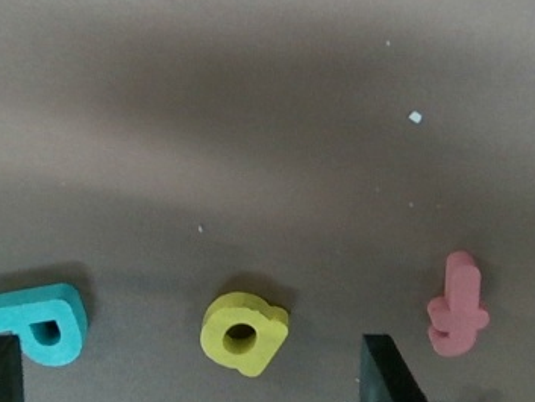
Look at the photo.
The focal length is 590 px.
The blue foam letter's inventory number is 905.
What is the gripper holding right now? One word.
Nothing
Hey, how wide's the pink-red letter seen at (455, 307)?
1.6 centimeters, roughly.
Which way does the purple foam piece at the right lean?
It's pink, not purple; nearly upright.
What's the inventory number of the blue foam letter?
The blue foam letter's inventory number is 905.
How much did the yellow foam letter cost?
Can't tell from the photo.
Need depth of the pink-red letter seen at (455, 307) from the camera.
18.2 centimeters from the camera.
